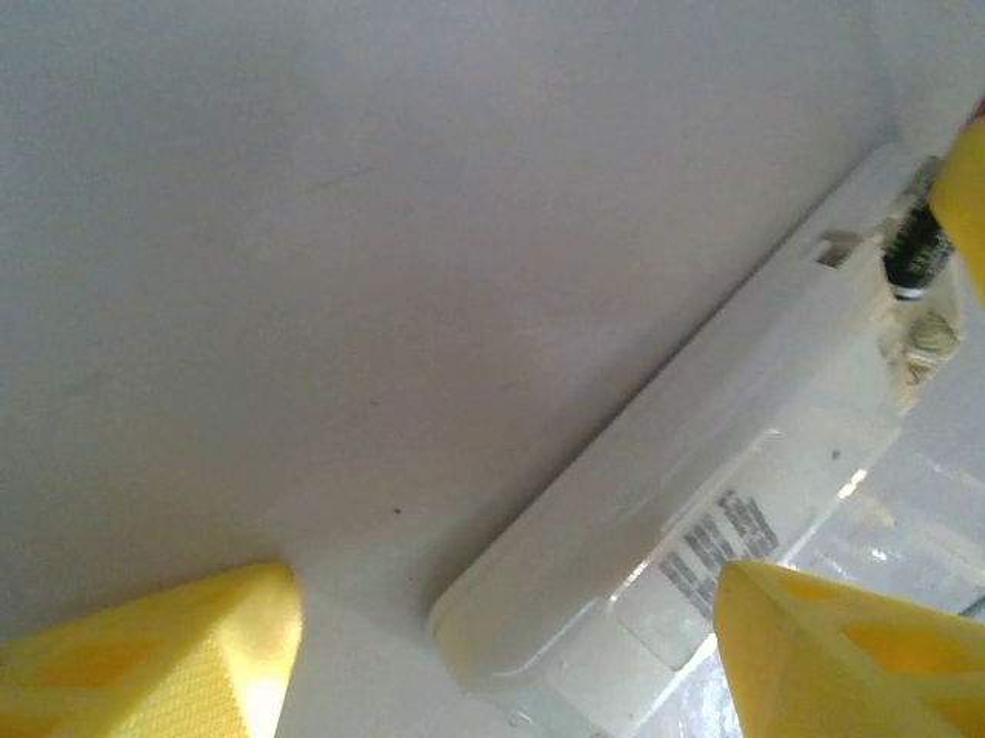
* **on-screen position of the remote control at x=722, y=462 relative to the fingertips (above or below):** above
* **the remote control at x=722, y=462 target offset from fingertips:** right 1.5 inches / up 0.5 inches / forward 0.7 inches
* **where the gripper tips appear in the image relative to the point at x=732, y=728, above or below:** above
